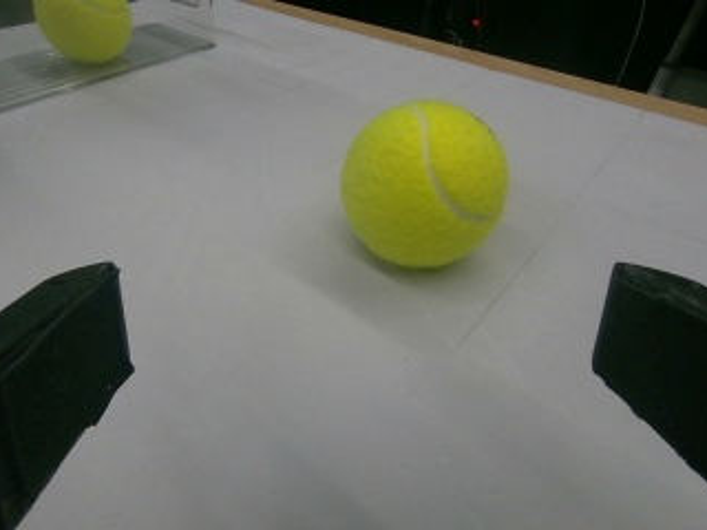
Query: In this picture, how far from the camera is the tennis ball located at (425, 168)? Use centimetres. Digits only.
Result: 16.5
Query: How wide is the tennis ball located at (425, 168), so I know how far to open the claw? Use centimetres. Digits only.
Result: 6.2
